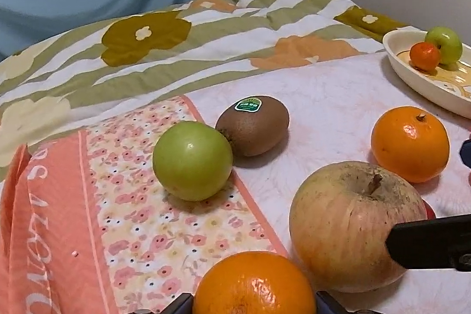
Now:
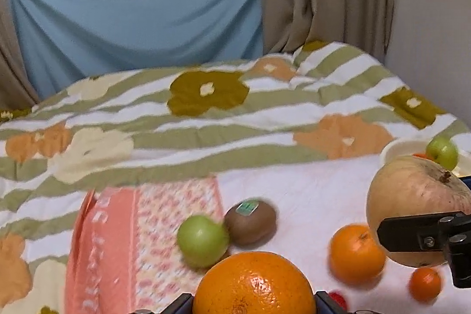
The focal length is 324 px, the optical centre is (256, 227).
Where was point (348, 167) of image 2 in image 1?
[344, 64]
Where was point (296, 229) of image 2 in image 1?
[313, 133]
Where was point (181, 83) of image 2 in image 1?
[113, 34]
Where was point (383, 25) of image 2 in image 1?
out of view
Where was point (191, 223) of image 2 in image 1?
[173, 135]
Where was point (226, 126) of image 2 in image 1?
[172, 64]
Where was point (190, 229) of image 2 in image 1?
[173, 143]
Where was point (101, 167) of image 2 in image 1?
[38, 138]
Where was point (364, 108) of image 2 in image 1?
[320, 28]
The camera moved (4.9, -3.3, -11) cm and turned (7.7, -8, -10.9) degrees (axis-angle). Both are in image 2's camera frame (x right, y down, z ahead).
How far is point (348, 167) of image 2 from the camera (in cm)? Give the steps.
In image 1: (344, 64)
Lens distortion: too large to triangulate
Depth ≈ 45.2 cm
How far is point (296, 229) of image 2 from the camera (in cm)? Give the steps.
In image 1: (313, 133)
Lens distortion: small
Without the rotation = (313, 133) rotated by (-7.7, 8, 10.9) degrees = (372, 193)
Shift in x = 372 - 296 = 76 px
Pixels from centre = 372 - 256 = 116 px
Depth = (focal length · move right - pixels from centre · move ahead) / shift = (324 · 4.9 - 116 · (-11)) / 76 = (1587.6 - (-1276)) / 76 = 2863.6 / 76 = 37.7 cm
